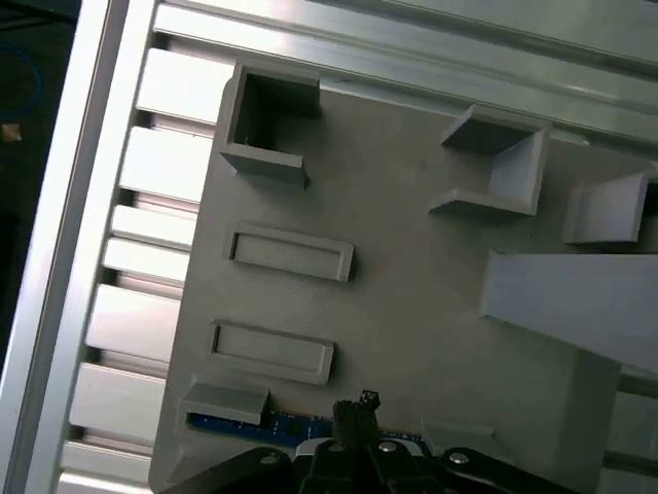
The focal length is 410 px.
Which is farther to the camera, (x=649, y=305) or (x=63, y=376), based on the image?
(x=63, y=376)

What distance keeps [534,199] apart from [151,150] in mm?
175

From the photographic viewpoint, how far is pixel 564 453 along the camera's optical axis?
0.200 meters

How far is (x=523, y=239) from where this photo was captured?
0.198 metres

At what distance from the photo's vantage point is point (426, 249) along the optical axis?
195 millimetres

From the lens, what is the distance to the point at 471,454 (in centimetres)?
11.1

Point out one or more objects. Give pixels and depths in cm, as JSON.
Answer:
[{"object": "blue-edged strip", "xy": [272, 424], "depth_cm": 17.9}, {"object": "tray", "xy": [411, 257], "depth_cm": 19.5}]

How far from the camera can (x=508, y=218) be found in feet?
0.564

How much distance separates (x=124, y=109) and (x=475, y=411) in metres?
0.227

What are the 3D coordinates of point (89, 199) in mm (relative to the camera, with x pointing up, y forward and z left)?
(26, 199, 117)

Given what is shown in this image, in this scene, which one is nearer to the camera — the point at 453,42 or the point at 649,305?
the point at 649,305

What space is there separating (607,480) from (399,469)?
17.6 cm

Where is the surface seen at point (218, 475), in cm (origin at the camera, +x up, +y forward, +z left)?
(-5.5, 10.0, 2.7)

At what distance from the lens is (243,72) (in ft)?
0.514

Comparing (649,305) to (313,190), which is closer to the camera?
(649,305)

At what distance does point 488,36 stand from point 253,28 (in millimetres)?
119

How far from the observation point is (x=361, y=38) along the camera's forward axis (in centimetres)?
20.1

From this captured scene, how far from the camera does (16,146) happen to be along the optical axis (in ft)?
3.149
